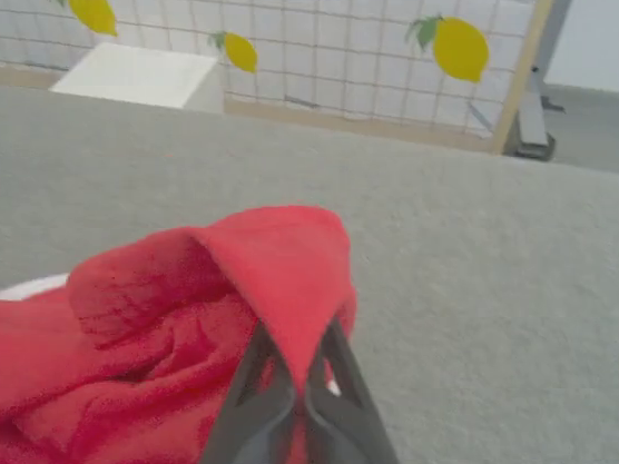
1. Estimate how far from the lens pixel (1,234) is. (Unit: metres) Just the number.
0.295
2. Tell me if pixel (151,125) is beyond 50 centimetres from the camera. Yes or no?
No
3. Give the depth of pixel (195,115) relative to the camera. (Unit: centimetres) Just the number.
39.7
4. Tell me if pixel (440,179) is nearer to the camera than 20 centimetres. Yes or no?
No
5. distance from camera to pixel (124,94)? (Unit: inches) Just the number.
32.9
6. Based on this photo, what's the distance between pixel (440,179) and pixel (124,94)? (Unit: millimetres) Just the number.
637
